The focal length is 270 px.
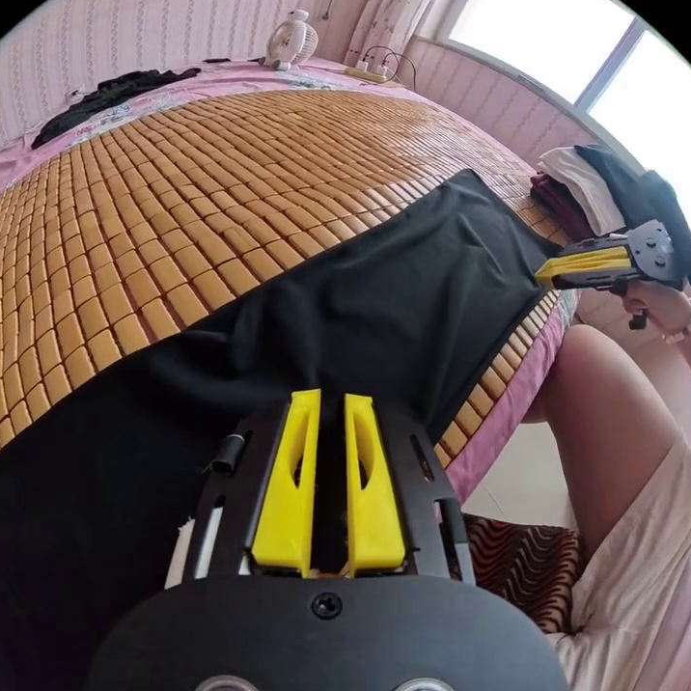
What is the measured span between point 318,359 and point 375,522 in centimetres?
16.1

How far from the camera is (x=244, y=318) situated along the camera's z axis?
21.6 cm

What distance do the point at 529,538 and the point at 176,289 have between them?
540 mm

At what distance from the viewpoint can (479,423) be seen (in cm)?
23.7

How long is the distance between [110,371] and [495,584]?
52.9cm

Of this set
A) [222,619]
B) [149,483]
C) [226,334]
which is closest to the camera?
[222,619]

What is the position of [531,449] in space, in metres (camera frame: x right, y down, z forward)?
(0.857, 0.437, 1.012)

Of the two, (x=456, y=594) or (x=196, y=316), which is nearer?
(x=456, y=594)

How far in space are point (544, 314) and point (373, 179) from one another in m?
0.345

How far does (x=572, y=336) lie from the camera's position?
402 millimetres

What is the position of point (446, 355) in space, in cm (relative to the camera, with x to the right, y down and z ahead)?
(9.8, 0.8, 25.7)

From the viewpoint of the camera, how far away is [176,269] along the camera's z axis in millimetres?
235

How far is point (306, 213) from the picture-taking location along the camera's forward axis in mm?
319

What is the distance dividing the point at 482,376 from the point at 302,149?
474 millimetres

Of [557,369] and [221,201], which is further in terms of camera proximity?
[557,369]

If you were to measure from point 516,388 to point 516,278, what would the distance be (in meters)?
0.190

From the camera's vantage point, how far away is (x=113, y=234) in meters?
0.244

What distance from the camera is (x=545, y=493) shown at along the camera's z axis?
0.919 m

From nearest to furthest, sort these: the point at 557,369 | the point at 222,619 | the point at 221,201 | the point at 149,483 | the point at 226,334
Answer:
the point at 222,619, the point at 149,483, the point at 226,334, the point at 221,201, the point at 557,369

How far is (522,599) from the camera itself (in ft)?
0.678

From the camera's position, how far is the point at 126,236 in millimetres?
246

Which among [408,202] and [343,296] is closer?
[343,296]

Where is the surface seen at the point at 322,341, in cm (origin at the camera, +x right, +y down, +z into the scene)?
(-1.9, -0.4, 22.7)
